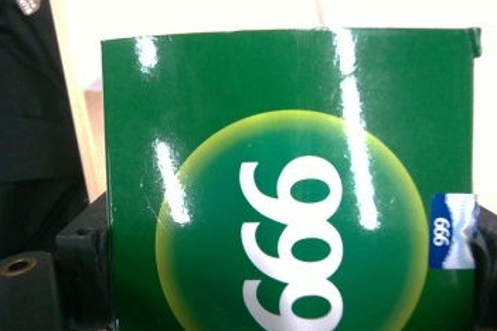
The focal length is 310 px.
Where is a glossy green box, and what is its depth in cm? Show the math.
Pixel: (290, 133)
Edges: (109, 183), (470, 183)
Apparent size = 470 - 109 = 361 px
Actual size ≈ 7.7 cm
Depth = focal length × actual size / apparent size = 310 × 7.7 / 361 = 6.6 cm
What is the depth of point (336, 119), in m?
0.064
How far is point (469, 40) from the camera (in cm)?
6.2
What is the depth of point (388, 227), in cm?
6.5
